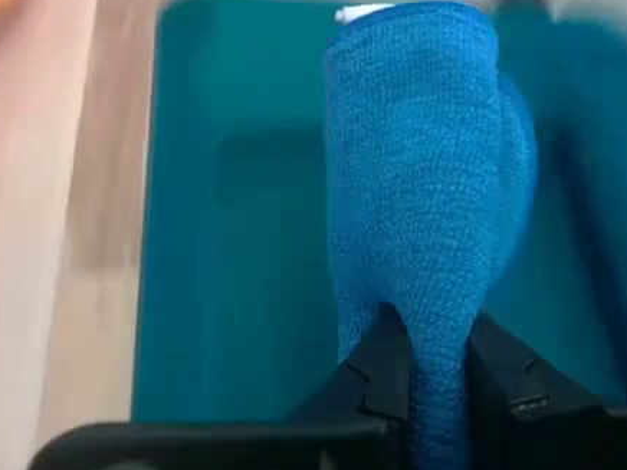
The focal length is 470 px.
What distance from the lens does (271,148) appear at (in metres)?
0.221

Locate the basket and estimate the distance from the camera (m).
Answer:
(230,269), 0.195 m

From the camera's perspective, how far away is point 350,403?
0.061 m

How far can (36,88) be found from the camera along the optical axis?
0.225 meters

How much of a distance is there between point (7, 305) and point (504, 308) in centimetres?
19.4

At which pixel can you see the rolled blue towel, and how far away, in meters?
(416, 183), 0.090 meters

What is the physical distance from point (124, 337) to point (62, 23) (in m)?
0.160

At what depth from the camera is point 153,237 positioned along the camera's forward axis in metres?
0.187

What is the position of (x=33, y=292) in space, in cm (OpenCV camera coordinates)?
(-10.3, 2.2, 18.7)

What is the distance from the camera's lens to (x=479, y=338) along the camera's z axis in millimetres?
80

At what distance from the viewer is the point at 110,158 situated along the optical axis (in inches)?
8.37

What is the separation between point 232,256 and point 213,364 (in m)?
0.044

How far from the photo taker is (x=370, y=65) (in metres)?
0.100

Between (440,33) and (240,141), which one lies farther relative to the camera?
(240,141)

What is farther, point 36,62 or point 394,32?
point 36,62

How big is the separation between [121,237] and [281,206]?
65 millimetres

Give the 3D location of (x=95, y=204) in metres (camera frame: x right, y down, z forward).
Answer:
(-0.088, -0.012, 0.203)

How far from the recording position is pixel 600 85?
0.190 m

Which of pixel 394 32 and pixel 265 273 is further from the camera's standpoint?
pixel 265 273
